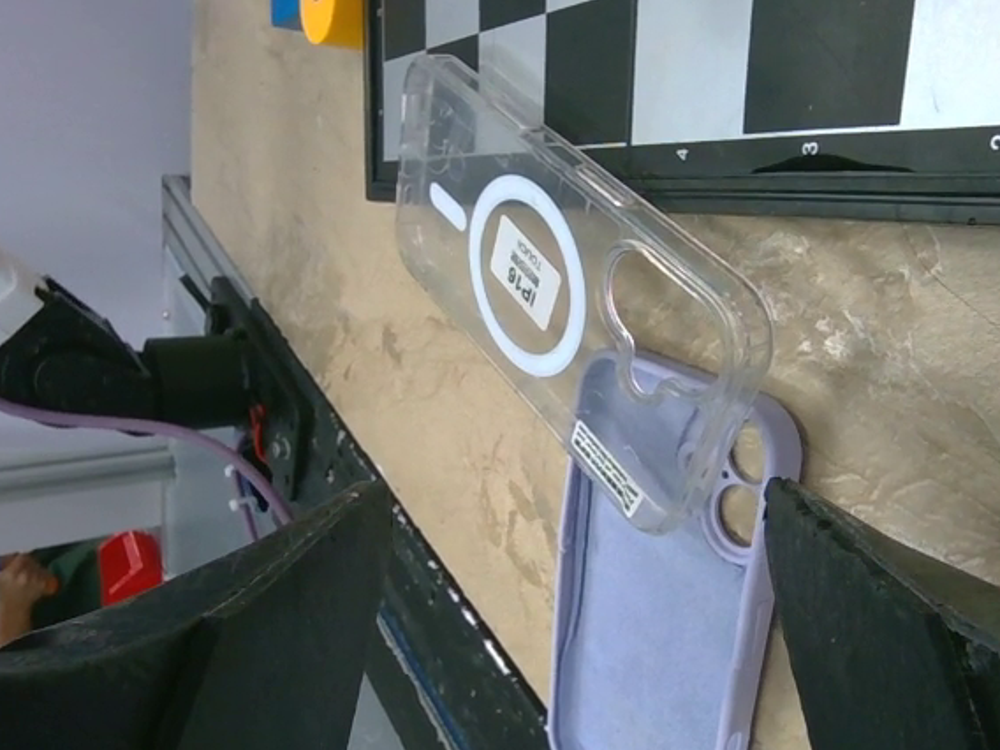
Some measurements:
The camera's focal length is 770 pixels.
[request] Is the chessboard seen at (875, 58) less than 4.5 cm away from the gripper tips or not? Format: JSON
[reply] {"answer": false}
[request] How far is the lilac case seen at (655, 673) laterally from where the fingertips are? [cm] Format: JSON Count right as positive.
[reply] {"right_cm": 2.5}
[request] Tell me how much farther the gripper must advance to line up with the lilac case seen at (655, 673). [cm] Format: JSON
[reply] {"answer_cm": 1.5}
